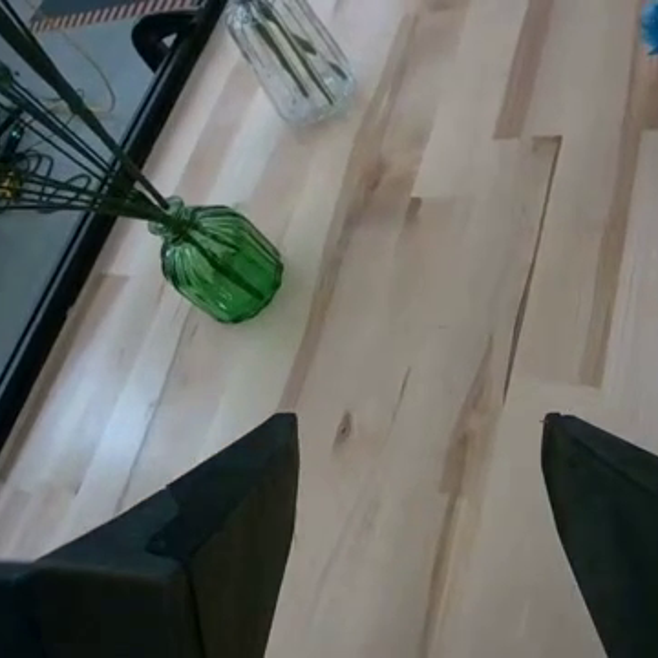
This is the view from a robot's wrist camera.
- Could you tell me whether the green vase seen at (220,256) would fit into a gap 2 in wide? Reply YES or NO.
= NO.
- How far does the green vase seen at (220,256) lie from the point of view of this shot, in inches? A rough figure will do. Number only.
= 14
